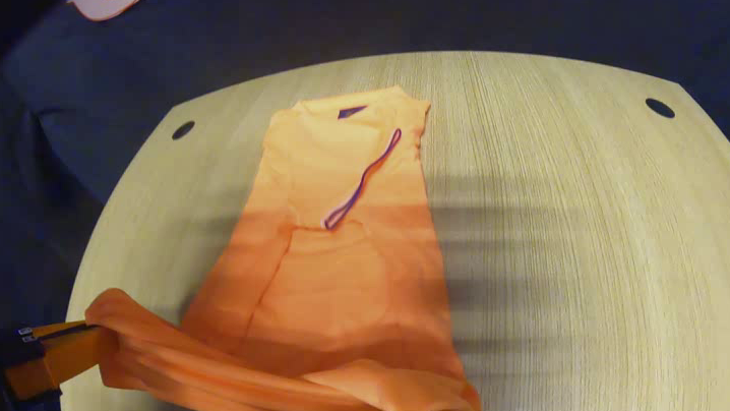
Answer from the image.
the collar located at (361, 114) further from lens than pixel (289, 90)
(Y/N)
N.
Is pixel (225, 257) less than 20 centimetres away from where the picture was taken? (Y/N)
N.
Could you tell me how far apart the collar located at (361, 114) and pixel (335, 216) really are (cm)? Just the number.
18.6
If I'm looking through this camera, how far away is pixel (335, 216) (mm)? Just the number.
328
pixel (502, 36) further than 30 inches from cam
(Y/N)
N.
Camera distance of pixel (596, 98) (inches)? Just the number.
15.7
